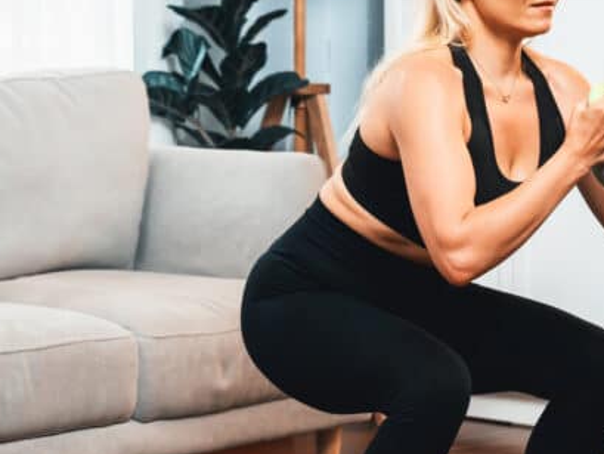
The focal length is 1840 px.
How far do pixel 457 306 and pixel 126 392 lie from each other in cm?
82

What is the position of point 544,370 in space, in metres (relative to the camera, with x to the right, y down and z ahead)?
(0.35, 0.21, 2.67)

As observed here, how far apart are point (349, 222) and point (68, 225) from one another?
131 centimetres

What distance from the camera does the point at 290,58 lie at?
514cm

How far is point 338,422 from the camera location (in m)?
3.75

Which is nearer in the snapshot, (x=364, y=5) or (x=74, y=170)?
(x=74, y=170)

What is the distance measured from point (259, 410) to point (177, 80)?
1.25 metres

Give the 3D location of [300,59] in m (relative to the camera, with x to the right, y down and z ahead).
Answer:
(0.00, -0.43, 4.77)

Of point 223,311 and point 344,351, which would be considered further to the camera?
point 223,311

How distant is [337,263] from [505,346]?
0.90 ft

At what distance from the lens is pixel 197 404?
3418 millimetres

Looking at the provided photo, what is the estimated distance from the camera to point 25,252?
3.80m

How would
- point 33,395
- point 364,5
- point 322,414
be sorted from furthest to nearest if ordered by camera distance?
point 364,5
point 322,414
point 33,395

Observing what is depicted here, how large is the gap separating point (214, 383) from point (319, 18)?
6.58 ft

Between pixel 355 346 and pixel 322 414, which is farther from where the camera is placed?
pixel 322 414

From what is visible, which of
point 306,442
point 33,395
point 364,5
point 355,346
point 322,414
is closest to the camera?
point 355,346

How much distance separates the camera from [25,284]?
3693mm

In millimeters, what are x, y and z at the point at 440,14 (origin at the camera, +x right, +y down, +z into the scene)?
(201, -308, 2668)

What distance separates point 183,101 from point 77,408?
1522 millimetres

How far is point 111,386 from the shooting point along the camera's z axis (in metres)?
3.26

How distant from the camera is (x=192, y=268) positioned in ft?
13.0

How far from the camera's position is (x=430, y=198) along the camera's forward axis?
243 centimetres

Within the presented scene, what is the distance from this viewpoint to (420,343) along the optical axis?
2552 mm
